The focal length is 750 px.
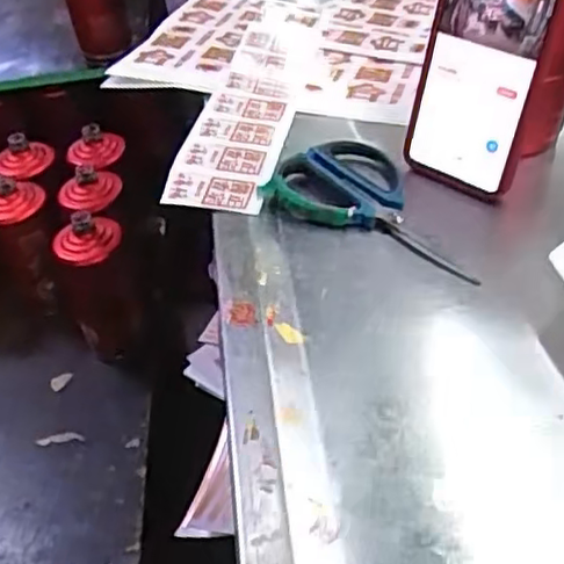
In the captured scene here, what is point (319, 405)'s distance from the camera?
39.1 cm

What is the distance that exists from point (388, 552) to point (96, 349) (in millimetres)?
660

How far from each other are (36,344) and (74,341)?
0.06m

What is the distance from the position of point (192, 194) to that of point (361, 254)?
12.7cm

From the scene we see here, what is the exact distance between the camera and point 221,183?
53.0cm

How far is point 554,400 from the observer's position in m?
0.38

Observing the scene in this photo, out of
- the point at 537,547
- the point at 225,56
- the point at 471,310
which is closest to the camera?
the point at 537,547

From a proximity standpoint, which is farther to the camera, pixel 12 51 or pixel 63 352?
pixel 12 51

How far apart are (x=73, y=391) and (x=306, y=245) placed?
1.708ft

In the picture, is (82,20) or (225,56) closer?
(225,56)

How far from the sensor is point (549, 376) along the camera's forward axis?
396 millimetres

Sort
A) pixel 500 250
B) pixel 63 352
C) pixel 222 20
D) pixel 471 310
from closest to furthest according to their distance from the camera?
pixel 471 310 → pixel 500 250 → pixel 222 20 → pixel 63 352

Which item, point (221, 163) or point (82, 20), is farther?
point (82, 20)

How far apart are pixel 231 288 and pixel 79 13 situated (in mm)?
814

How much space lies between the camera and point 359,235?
1.609 feet

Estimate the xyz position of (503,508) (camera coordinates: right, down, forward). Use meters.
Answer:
(0.100, 0.103, 0.340)

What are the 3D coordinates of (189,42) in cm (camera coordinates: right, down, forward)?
(-8.6, -22.4, 70.6)

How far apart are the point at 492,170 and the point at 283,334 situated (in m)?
0.20

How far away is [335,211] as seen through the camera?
0.50m

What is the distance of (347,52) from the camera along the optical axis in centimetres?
69.9

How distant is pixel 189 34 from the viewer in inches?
28.44

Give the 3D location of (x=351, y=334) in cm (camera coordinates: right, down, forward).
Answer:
(3.9, 3.0, 42.9)

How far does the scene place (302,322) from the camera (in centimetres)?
43.6
